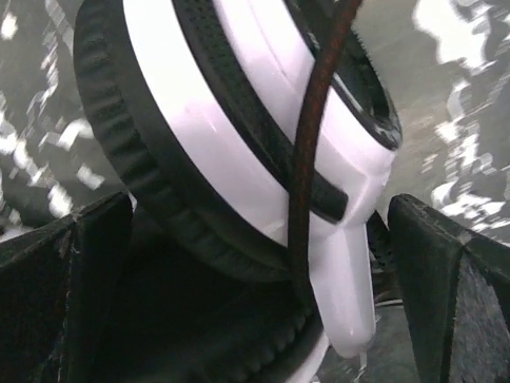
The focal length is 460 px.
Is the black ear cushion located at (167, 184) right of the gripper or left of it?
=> left
